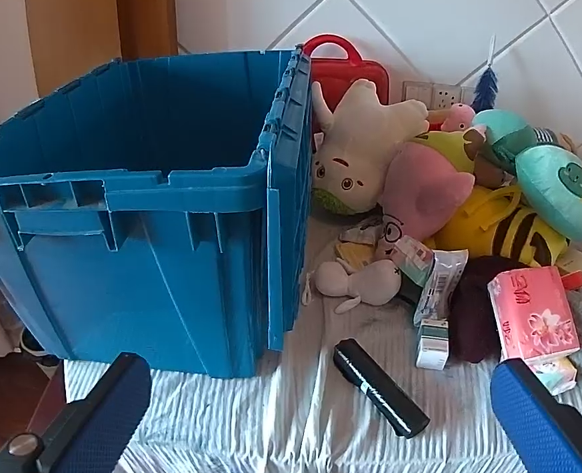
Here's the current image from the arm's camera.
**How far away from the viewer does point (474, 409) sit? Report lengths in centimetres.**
Estimated at 43.0 centimetres.

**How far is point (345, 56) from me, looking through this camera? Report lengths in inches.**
Somewhere near 38.0 inches.

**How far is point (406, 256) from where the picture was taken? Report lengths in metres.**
Roughly 0.556 metres.

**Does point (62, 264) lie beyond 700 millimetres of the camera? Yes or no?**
no

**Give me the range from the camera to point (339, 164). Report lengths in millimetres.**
About 699 millimetres.

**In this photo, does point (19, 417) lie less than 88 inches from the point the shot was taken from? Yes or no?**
yes

